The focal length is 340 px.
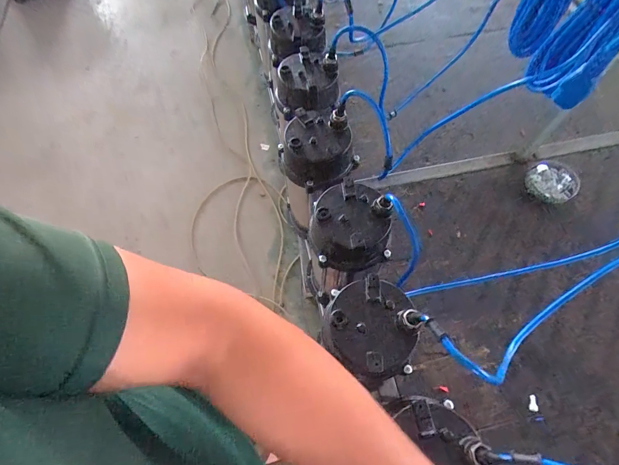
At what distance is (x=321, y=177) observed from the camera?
0.55 m

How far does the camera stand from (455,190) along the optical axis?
30.25 inches

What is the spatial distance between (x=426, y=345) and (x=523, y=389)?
17.7cm

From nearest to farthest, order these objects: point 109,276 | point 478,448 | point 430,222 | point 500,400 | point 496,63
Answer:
point 109,276 → point 478,448 → point 500,400 → point 430,222 → point 496,63

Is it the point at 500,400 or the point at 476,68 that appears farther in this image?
the point at 476,68

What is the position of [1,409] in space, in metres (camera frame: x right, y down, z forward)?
(-0.142, 0.082, 0.155)

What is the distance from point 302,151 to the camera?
0.54 metres

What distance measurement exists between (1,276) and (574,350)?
2.673 ft

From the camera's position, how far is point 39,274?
183 millimetres

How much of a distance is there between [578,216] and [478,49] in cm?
53.7

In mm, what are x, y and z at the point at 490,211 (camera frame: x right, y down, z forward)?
(401, -46, 745)

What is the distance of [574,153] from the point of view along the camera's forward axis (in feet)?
2.68

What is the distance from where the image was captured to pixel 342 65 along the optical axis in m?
0.94

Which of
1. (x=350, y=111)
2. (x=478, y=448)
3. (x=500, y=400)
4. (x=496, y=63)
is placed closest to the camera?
(x=478, y=448)

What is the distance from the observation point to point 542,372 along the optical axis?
0.60 meters

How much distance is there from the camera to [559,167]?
2.607 ft

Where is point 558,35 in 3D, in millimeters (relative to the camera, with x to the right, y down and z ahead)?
(315, -249, 424)

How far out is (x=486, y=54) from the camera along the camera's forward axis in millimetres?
947

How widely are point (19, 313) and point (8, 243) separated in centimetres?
4.3

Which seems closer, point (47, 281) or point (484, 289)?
point (47, 281)

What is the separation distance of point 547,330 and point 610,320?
0.443ft

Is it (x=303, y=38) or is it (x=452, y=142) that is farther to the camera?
(x=452, y=142)

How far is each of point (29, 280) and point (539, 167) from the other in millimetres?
940
